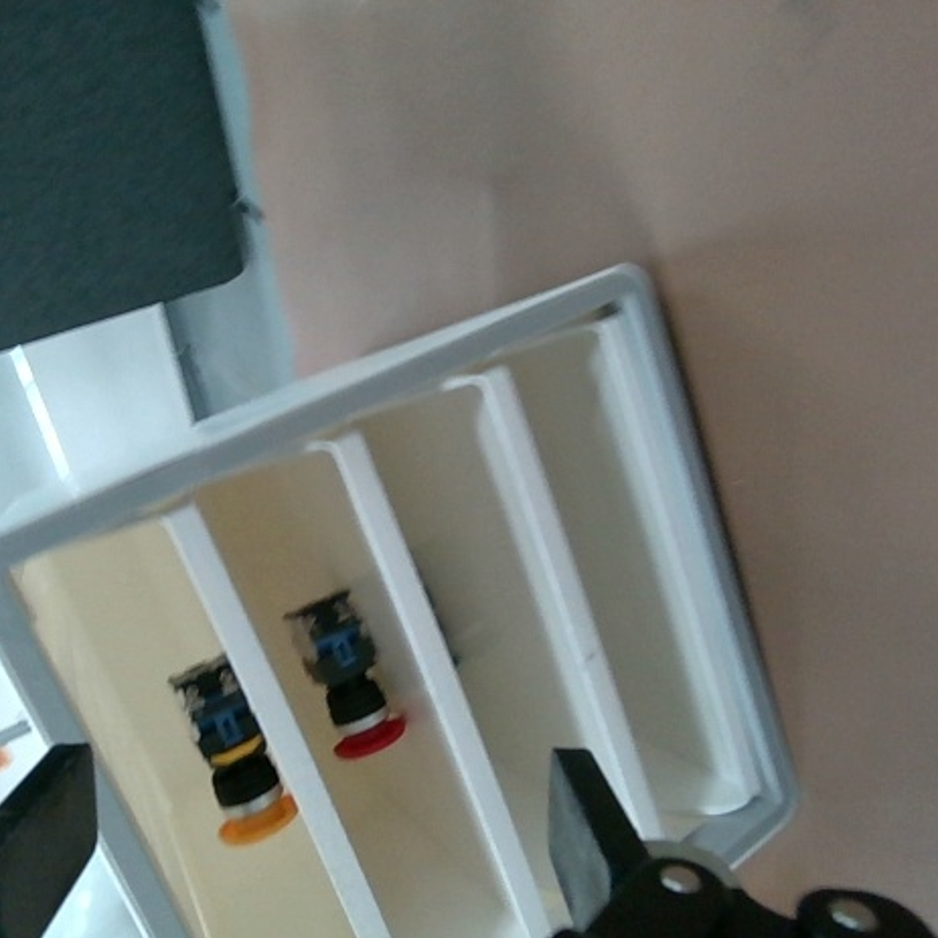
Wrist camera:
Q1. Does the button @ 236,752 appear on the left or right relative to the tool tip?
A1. left

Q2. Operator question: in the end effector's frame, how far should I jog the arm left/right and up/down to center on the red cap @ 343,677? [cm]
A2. left: 0.4, then down: 4.6

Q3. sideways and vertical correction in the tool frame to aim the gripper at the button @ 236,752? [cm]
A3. left: 4.7, then down: 6.2

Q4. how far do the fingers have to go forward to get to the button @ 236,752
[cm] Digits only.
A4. 16.3

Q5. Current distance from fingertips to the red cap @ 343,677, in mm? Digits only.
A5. 219

